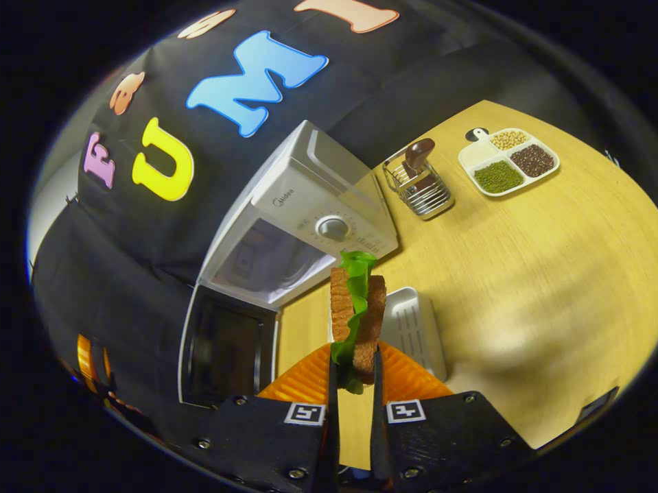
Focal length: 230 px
greater camera distance (the point at column 245, row 214, the point at column 530, row 234):
The point at column 245, row 214.
range to the point at column 410, row 230:
37 cm.
farther target (the point at column 316, row 97, the light wooden table at column 530, row 226):
The point at column 316, row 97.
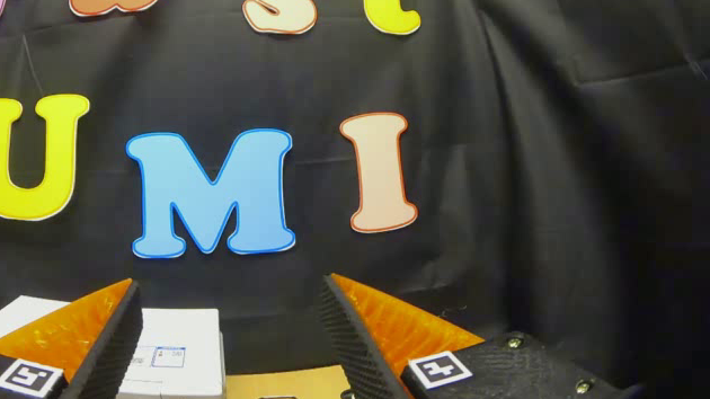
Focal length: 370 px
greater camera distance (the white microwave oven at column 178, row 386, the point at column 482, row 325):
The point at column 482, row 325.
range to the point at column 506, row 2:
80 cm.
farther target (the point at column 53, row 92, the point at column 383, row 158):
The point at column 383, row 158.
